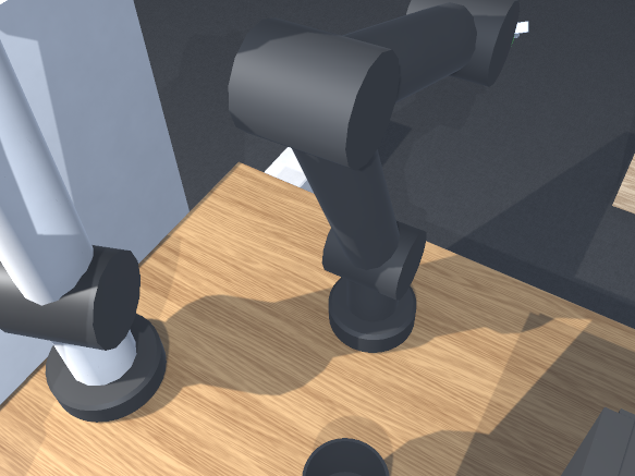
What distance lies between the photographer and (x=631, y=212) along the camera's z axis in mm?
2020

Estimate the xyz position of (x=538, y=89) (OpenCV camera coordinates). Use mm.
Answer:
(784, -526, 2409)

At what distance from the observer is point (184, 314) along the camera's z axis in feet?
2.610

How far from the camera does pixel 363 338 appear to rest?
0.730m

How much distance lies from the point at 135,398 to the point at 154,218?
444mm

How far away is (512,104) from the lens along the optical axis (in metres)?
2.364

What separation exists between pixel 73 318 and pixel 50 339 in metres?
0.052

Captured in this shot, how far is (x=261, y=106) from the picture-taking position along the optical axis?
40.4 cm

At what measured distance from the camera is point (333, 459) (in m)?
0.635

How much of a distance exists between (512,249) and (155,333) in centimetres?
141.5

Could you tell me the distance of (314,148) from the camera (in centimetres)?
40.8

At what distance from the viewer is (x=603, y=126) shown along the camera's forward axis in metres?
2.270

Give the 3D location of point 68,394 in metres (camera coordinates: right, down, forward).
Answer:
(-0.258, 0.162, 0.693)

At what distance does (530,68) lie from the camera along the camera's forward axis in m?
2.493

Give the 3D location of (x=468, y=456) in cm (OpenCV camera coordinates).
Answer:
(15.0, 21.8, 67.3)

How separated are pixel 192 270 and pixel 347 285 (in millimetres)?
221

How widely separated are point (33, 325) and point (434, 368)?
16.20 inches
